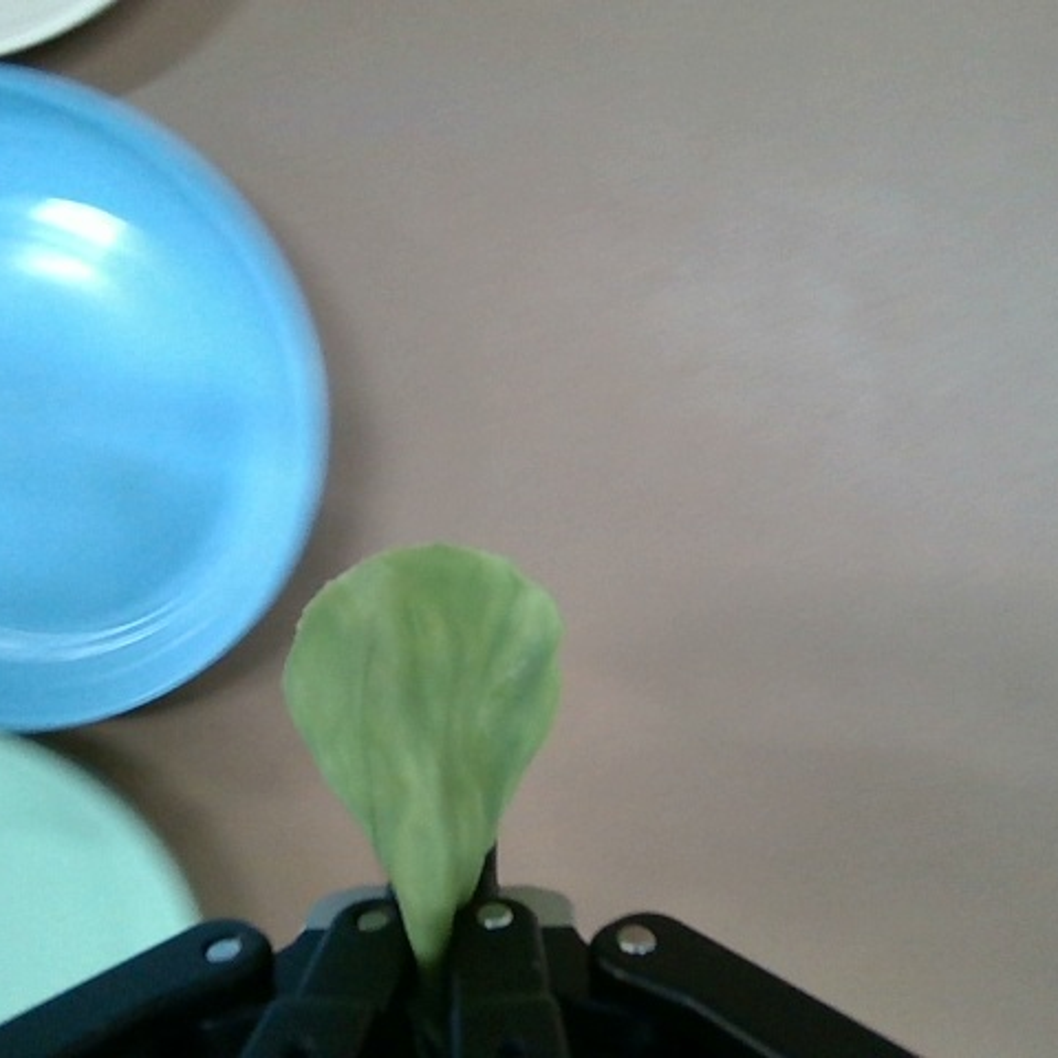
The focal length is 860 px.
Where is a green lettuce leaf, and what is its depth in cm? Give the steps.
Location: (424, 655)
Edges: (285, 678), (516, 786)
Apparent span = √((516 - 285)² + (786 - 678)²) = 255 px
True span ≈ 3.9 cm
Depth = focal length × true span / apparent span = 860 × 3.9 / 255 = 13.2 cm
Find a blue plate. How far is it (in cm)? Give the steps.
Location: (67, 406)
Edges: (63, 82), (63, 726)
Apparent span = 726 - 82 = 644 px
True span ≈ 19.6 cm
Depth = focal length × true span / apparent span = 860 × 19.6 / 644 = 26.2 cm
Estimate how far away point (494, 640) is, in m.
0.132
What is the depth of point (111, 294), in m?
0.270
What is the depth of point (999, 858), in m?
0.335
